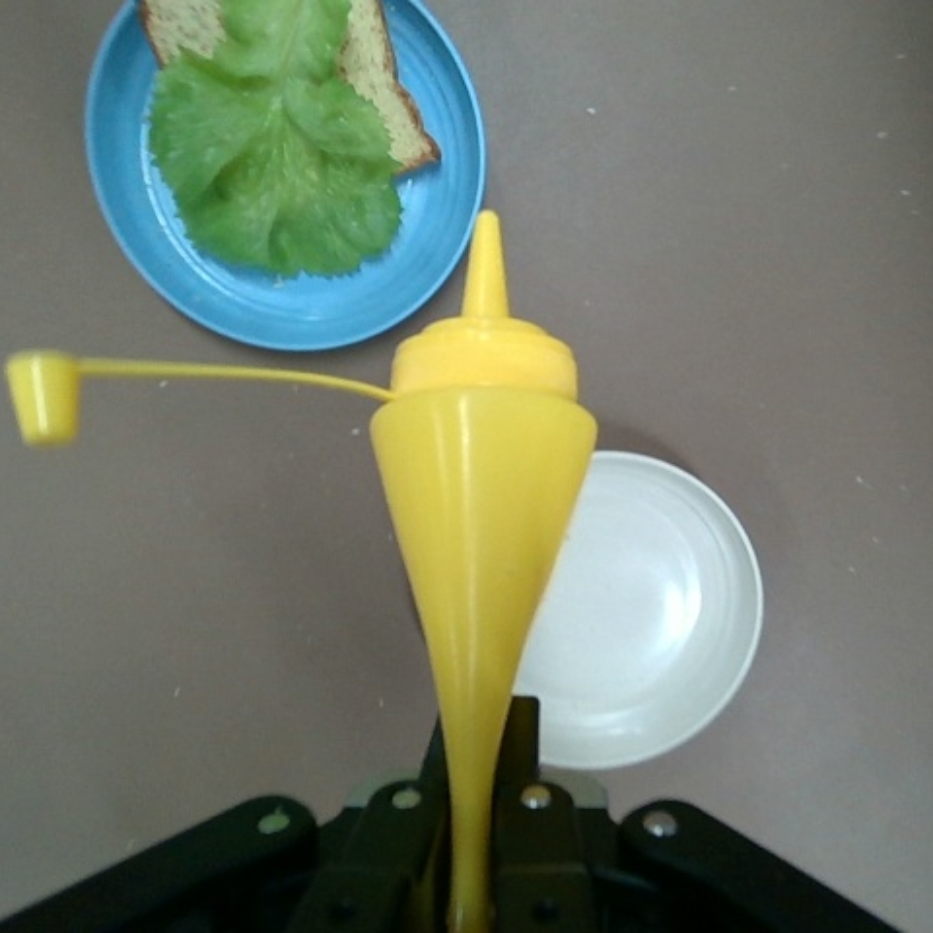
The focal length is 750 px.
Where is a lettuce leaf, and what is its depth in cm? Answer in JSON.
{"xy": [269, 150], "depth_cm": 35.1}
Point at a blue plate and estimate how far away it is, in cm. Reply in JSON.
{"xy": [308, 311], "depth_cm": 39.6}
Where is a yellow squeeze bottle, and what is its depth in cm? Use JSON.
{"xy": [484, 436], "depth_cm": 13.1}
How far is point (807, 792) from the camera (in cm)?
51.0
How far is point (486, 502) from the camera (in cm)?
13.0
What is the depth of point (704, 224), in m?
0.423
